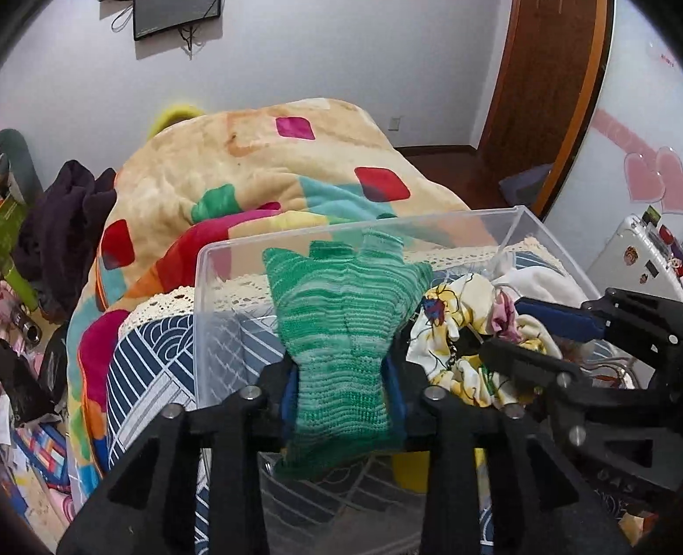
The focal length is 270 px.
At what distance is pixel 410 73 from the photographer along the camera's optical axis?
1266 millimetres

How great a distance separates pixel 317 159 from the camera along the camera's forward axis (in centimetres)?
46.8

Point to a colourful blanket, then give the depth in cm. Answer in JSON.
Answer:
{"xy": [265, 166], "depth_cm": 44.9}

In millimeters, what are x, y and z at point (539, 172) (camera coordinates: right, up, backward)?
(1202, 632, -1221)

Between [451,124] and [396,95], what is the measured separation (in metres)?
0.611

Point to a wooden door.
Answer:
[546,87]

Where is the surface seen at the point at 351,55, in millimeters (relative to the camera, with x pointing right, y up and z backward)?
(48, 1174, -1066)

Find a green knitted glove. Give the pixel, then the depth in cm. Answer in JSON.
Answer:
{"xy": [344, 324], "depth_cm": 10.3}

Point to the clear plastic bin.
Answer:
(300, 245)

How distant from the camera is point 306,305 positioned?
10.6 centimetres

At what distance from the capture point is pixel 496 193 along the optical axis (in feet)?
5.122

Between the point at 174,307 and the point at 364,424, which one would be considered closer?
the point at 364,424

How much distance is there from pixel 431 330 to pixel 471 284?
3.6cm

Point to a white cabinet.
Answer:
(642, 250)

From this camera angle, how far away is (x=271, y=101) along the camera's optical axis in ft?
3.673

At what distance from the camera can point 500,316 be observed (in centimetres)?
12.1

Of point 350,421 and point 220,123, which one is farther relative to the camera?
point 220,123

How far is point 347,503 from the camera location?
113 millimetres

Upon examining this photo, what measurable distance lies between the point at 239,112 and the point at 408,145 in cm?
149.1

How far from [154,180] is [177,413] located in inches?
21.24

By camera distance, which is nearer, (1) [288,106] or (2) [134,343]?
(2) [134,343]

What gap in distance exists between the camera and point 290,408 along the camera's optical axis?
0.079m
